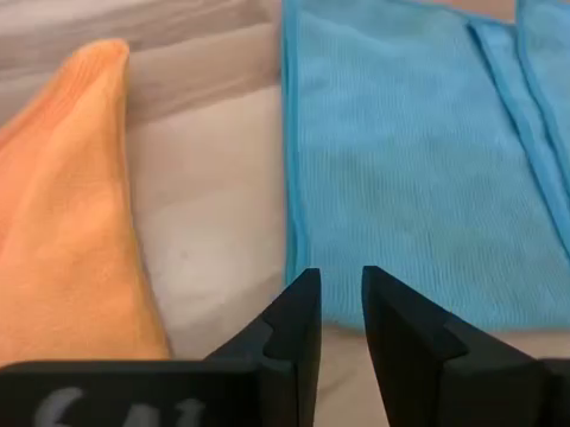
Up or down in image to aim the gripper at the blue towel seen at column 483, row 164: up
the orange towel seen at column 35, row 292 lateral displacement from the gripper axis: left 10 centimetres
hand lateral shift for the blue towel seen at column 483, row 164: right 8 centimetres
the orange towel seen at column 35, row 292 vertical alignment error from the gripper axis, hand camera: down 1 centimetre
